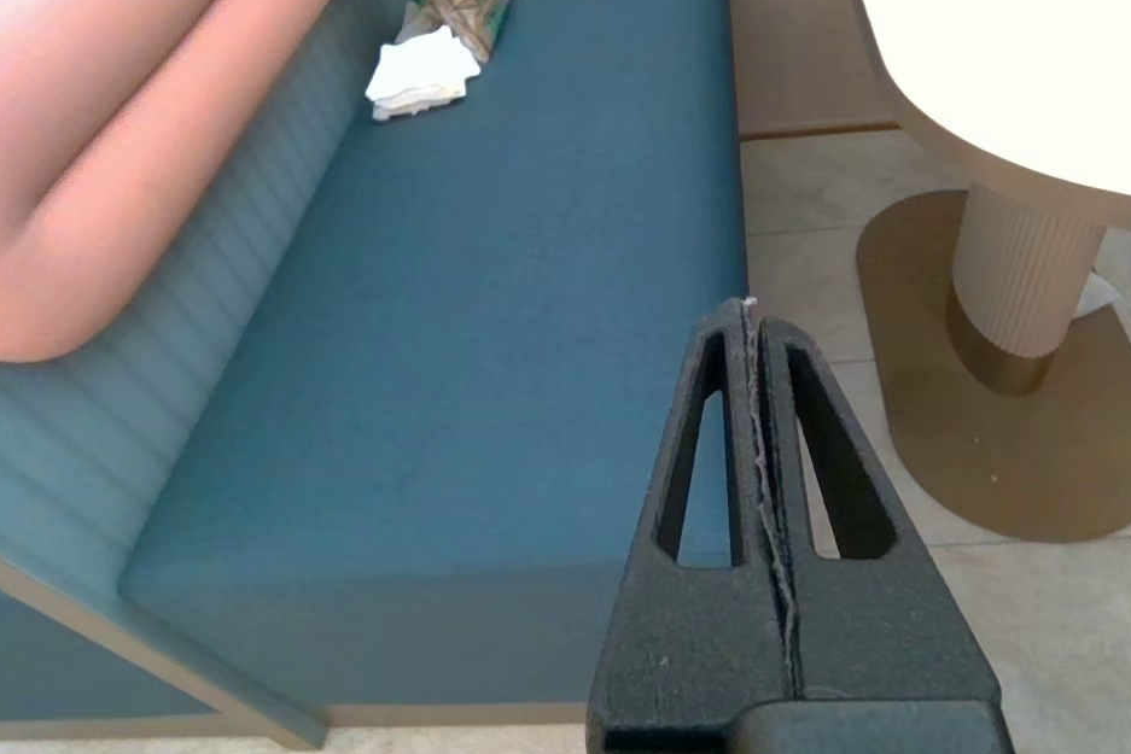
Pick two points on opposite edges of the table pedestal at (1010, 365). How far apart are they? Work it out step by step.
Physical size ≈ 39.5 cm
Edge pixels: (884, 391), (1128, 341)
Size in pixels = √((1128 - 884)² + (391 - 341)²) = 249 px
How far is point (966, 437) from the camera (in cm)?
112.7
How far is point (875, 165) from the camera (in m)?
1.56
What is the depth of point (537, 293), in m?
0.77
